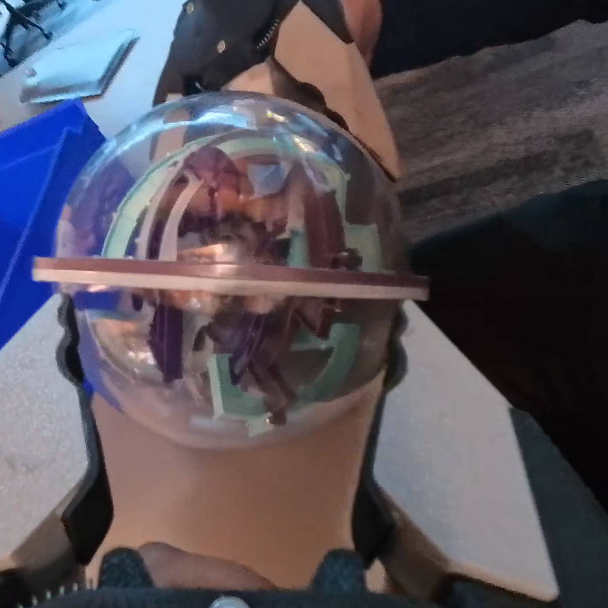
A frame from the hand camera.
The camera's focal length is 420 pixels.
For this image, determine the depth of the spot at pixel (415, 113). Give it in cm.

I'd estimate 138.3 cm.

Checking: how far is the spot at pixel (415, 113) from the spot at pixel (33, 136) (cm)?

Roughly 124.9 cm.

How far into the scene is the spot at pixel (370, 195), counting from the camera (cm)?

Somewhere near 15.3 cm.

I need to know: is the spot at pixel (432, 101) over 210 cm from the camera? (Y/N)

N

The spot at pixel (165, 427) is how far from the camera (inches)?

Its depth is about 5.2 in.

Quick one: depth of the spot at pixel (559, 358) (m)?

The camera is 0.389 m from the spot at pixel (559, 358).

